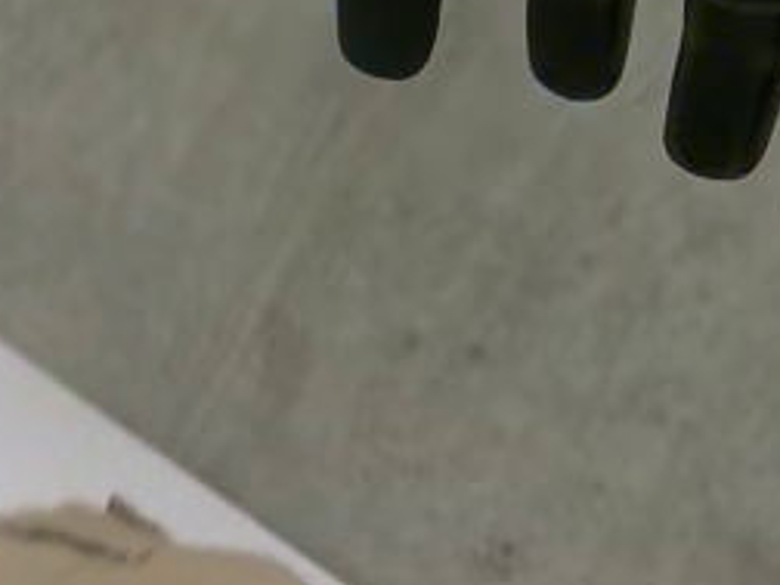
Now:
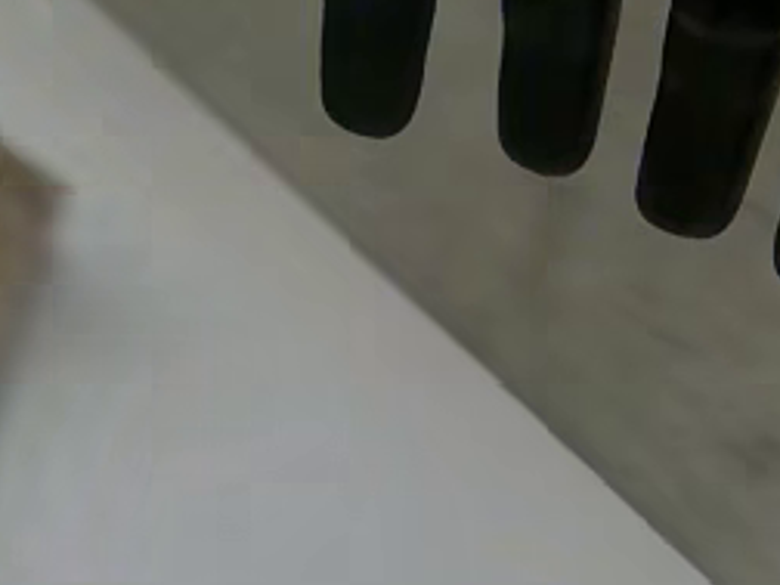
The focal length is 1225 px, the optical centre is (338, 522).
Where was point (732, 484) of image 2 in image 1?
out of view
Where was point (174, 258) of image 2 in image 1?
out of view
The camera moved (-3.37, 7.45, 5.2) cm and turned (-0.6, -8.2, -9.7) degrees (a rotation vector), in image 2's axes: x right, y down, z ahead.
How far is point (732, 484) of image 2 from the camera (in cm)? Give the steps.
In image 1: out of view, so can't triangulate
Depth: about 66.6 cm
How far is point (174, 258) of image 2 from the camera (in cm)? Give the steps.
In image 1: out of view, so can't triangulate
Depth: about 58.4 cm
